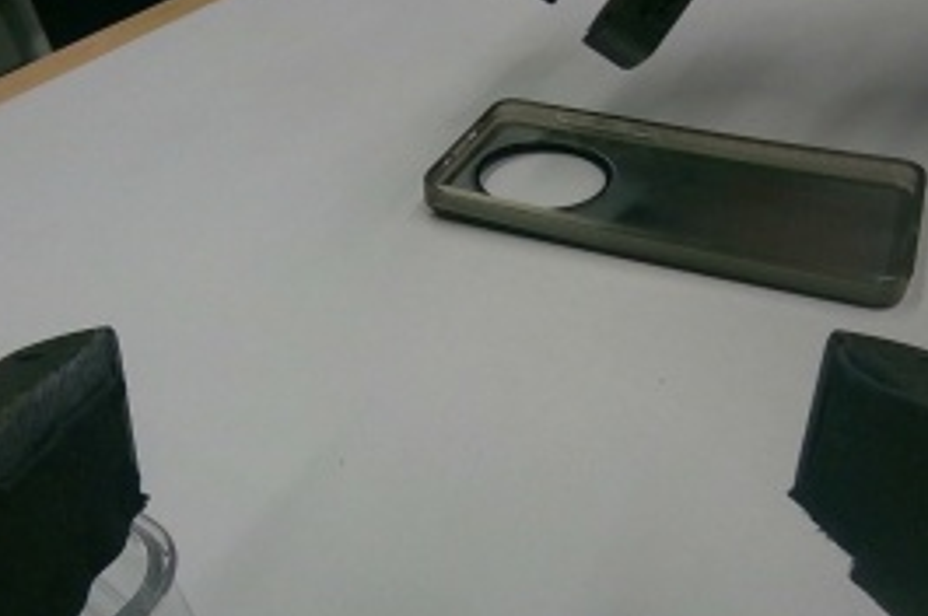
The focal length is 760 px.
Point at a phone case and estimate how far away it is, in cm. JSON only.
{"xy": [726, 201], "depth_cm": 28.2}
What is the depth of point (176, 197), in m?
0.33
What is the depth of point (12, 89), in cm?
49.2
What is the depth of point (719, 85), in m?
0.35
